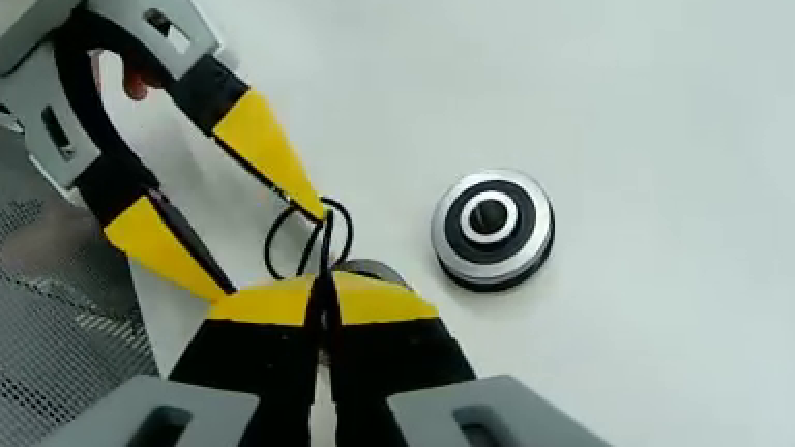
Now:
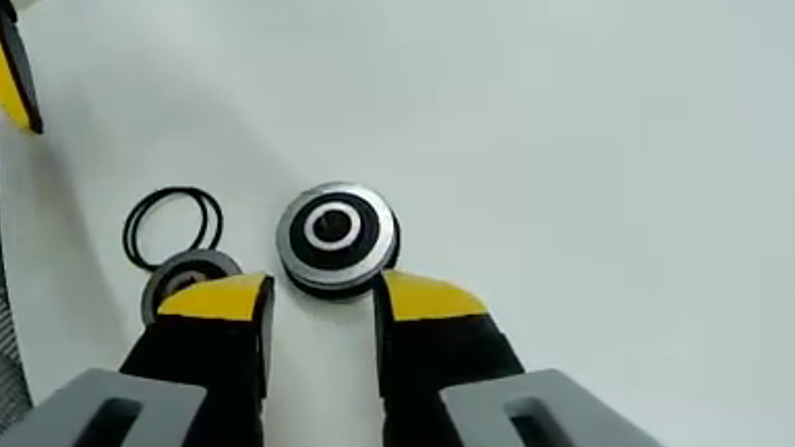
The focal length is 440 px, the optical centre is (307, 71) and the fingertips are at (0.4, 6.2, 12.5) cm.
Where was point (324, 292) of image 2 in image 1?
[486, 286]
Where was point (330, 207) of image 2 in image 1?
[483, 198]
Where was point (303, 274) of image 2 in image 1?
[462, 270]
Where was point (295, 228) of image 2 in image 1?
[449, 224]
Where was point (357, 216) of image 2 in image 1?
[512, 203]
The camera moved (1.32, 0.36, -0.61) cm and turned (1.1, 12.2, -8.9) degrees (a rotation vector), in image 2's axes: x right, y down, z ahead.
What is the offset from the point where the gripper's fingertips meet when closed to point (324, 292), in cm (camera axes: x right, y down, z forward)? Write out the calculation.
Same point in image 1: (486, 286)
Lens distortion: too large to triangulate
Depth: about 13.3 cm
Right of the camera: about 0.6 cm
Down from the camera: about 7.4 cm
From the fingertips = (right, down, depth) - fingertips = (0.6, 7.4, 13.3) - (0.4, 6.2, 12.5) = (0.2, 1.2, 0.8) cm
Would the fingertips close on that exact spot? maybe
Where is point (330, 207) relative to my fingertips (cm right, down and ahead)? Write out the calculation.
Same point in image 1: (483, 198)
Lens distortion: too large to triangulate
Depth: about 14.7 cm
Right of the camera: about 0.8 cm
Down from the camera: about 4.7 cm
From the fingertips = (right, down, depth) - fingertips = (0.8, 4.7, 14.7) - (0.4, 6.2, 12.5) = (0.4, -1.5, 2.2) cm
Would the fingertips close on that exact spot? no
